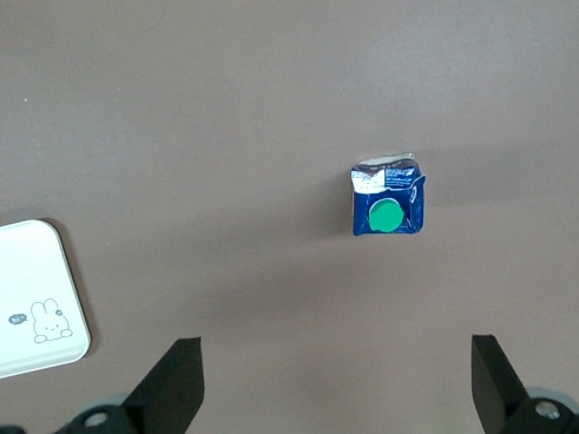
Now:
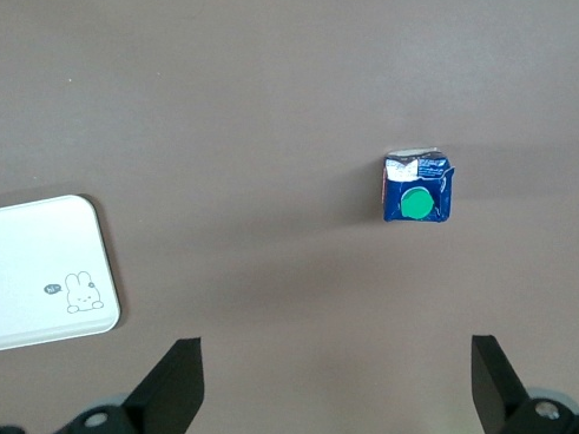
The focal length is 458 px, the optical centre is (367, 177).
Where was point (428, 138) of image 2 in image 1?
[402, 144]
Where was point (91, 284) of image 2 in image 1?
[58, 312]
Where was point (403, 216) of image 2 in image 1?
[373, 230]
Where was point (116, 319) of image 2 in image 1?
[86, 346]
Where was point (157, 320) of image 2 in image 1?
[130, 345]
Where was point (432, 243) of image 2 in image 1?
[411, 252]
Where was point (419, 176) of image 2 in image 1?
[386, 187]
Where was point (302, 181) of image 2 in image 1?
[274, 193]
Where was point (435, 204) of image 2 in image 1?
[406, 215]
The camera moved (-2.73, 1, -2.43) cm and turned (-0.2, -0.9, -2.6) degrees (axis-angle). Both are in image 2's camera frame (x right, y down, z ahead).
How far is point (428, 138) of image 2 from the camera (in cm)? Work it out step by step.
Same point in image 1: (402, 144)
Lens distortion: small
With the camera's turn undone = (402, 144) rotated by (0.2, 0.9, 2.6) degrees = (411, 144)
Parallax in x = 411 - 428 = -17 px
Pixels from centre = 411 - 367 = 44 px
Depth = (focal length * move right - pixels from centre * move ahead) / parallax = (458 * (-2.73) - 44 * (-2.43)) / (-17) = (-1250.34 - (-106.92)) / (-17) = -1143.42 / (-17) = 67.3 cm
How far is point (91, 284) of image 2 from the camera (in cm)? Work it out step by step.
Same point in image 1: (58, 312)
Lens distortion: small
With the camera's turn undone = (58, 312) rotated by (0.2, 0.9, 2.6) degrees = (63, 295)
Parallax in x = 63 - 91 = -28 px
Pixels from centre = 63 - 367 = -304 px
Depth = (focal length * move right - pixels from centre * move ahead) / parallax = (458 * (-2.73) - (-304) * (-2.43)) / (-28) = (-1250.34 - 738.72) / (-28) = -1989.06 / (-28) = 71.0 cm
